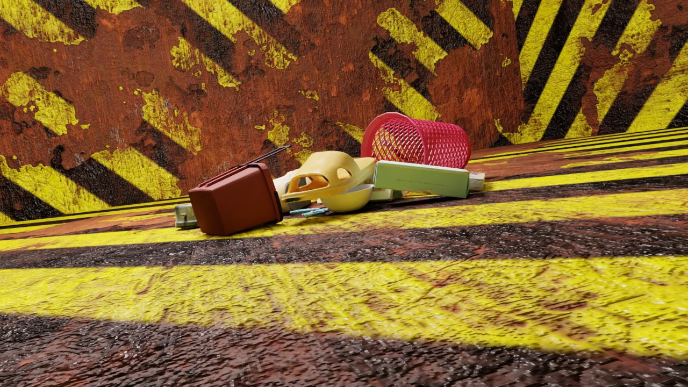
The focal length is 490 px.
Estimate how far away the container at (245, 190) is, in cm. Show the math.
Edges: (188, 191), (289, 147)
Physical span parallel to the image plane ≈ 20.9 cm
Span in the image = sqrt((289 - 188)^2 + (191 - 147)^2) = 110 px
Distance = focal length * physical span / span in the image = 490 * 20.9 / 110 = 93.1 cm
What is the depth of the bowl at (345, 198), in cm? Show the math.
Edges: (322, 203), (373, 185)
Physical span parallel to the image plane ≈ 10.4 cm
Span in the image = sqrt((373 - 322)^2 + (203 - 185)^2) = 54 px
Distance = focal length * physical span / span in the image = 490 * 10.4 / 54 = 94.4 cm
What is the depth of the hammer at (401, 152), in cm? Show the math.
Edges: (381, 148), (423, 153)
Physical span parallel to the image plane ≈ 11.4 cm
Span in the image = sqrt((423 - 381)^2 + (153 - 148)^2) = 42 px
Distance = focal length * physical span / span in the image = 490 * 11.4 / 42 = 133.0 cm
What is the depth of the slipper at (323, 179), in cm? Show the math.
Edges: (291, 179), (374, 170)
Physical span parallel to the image plane ≈ 16.1 cm
Span in the image = sqrt((374 - 291)^2 + (179 - 170)^2) = 83 px
Distance = focal length * physical span / span in the image = 490 * 16.1 / 83 = 95.0 cm
